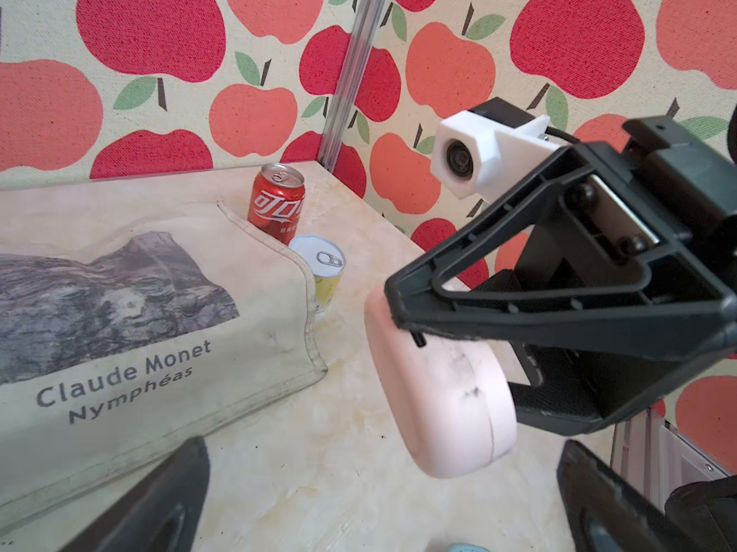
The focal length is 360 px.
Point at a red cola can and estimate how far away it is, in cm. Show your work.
Location: (276, 202)
Opposite edges: (251, 196), (301, 208)
Apparent span = √((301 - 251)² + (208 - 196)²) = 51 px
Real span ≈ 6.1 cm
Distance = focal length × real span / apparent span = 360 × 6.1 / 51 = 43.1 cm
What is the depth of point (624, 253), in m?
0.109
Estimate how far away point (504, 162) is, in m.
0.152
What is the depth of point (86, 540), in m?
0.063
